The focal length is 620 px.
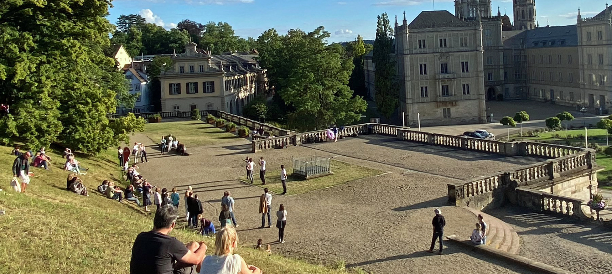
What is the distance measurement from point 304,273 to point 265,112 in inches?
2449

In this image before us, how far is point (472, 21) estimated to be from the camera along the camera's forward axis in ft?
251

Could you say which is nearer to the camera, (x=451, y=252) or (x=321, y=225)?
(x=451, y=252)

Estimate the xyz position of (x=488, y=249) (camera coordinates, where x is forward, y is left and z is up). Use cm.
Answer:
(1772, -529, -322)

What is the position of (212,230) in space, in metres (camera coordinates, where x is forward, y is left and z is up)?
(20.56, 2.89, -2.96)

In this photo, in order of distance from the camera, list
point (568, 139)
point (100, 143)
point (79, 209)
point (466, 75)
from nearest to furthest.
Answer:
point (79, 209) < point (100, 143) < point (568, 139) < point (466, 75)

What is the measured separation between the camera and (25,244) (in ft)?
40.6

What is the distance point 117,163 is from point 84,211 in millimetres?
19747

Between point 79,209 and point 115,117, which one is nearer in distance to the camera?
point 79,209

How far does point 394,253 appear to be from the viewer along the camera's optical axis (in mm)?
17973

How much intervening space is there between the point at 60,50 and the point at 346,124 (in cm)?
3709

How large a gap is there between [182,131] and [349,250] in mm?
36580

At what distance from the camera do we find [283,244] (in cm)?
1943

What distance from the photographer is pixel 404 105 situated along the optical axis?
3080 inches

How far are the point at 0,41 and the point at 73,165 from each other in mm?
6064

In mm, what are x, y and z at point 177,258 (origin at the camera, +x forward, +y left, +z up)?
(8843, 1707, -1645)

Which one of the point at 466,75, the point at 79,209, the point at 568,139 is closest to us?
the point at 79,209

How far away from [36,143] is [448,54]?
186ft

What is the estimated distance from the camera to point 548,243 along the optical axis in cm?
1912

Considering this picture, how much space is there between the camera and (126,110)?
240 ft

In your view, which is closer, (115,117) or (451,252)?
(451,252)

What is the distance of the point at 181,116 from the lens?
241 ft

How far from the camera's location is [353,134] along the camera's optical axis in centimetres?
4507
